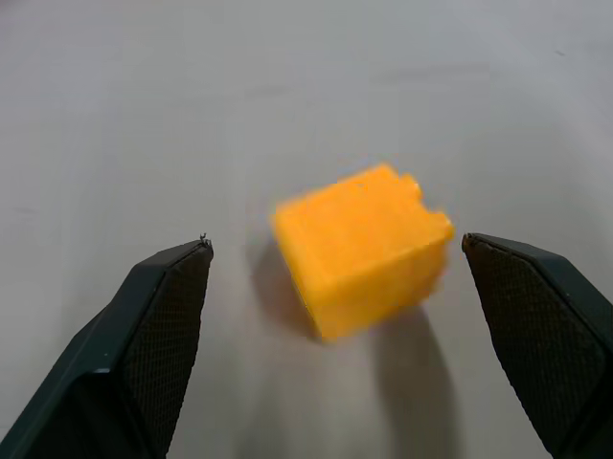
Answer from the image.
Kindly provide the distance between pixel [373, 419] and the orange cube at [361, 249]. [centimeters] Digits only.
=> 4.8
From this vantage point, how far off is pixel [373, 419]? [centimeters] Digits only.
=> 10.4
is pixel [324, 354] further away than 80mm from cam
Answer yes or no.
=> yes
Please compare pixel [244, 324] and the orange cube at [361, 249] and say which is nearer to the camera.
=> orange cube at [361, 249]
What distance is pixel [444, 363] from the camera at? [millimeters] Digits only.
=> 112
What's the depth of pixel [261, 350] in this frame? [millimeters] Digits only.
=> 115
